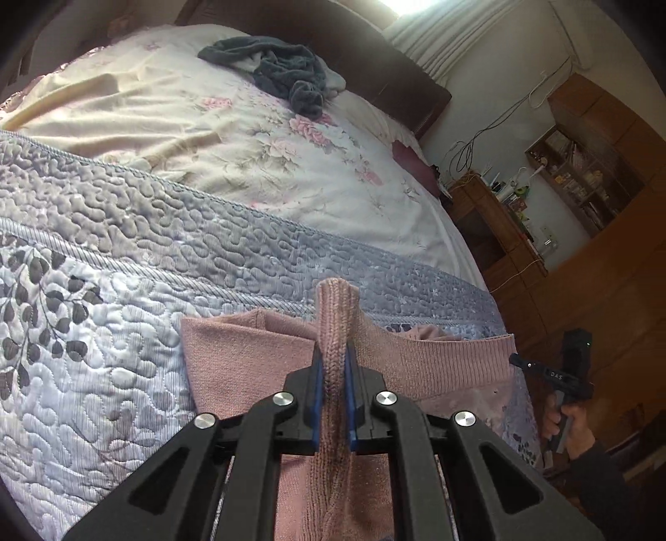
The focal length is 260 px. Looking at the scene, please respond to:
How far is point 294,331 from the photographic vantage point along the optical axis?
0.299 m

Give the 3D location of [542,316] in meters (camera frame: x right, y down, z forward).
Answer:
(1.394, 0.217, 1.264)

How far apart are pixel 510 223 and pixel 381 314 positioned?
180.9 cm

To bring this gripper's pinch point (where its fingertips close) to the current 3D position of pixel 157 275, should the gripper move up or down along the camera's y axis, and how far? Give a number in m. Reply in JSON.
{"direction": "up", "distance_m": 0.044}

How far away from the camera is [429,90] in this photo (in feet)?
4.097

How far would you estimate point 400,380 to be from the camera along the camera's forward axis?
22.4 cm

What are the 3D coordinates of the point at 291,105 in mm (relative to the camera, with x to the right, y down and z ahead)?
(-143, -608, 714)

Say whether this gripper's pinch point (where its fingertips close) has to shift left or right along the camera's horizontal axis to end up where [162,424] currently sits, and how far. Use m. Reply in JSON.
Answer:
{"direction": "left", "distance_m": 0.146}

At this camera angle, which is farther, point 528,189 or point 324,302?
point 528,189

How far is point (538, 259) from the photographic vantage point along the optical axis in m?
1.367

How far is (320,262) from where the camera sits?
430mm

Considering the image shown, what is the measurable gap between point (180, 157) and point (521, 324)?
6.341 feet

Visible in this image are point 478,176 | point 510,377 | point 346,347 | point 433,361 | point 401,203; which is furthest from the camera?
point 478,176

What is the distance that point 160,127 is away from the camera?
1.054 feet

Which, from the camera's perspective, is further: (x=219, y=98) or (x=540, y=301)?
(x=540, y=301)

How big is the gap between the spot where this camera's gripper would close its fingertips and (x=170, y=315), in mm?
192

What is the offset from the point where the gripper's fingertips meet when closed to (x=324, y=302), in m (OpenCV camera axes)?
(-0.004, -0.025, 0.001)

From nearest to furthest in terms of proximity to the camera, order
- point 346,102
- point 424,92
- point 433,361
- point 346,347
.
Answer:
point 346,347
point 433,361
point 346,102
point 424,92

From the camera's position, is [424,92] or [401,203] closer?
[401,203]

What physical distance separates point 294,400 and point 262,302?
260mm

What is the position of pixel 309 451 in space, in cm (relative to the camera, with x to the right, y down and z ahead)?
(-0.7, 4.9, 6.3)

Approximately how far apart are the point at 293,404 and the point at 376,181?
0.794 m

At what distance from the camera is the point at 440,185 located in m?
1.754

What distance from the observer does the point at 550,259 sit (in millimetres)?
1647

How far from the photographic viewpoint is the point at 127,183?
239mm

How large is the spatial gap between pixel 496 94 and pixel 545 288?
1.552 m

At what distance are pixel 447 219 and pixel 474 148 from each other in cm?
134.2
